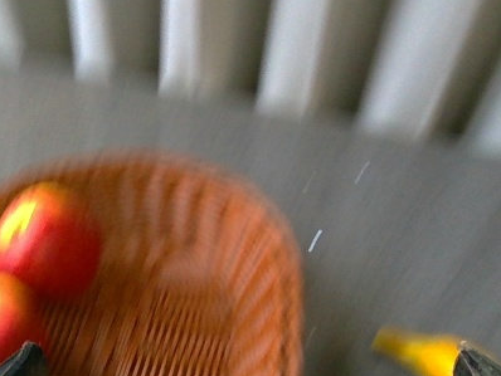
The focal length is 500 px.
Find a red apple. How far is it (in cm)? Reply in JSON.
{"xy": [47, 235], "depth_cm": 31.6}
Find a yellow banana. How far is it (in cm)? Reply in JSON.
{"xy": [428, 355], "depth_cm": 33.9}
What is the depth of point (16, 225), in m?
0.33
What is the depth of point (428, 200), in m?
0.51
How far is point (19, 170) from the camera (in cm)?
51.9
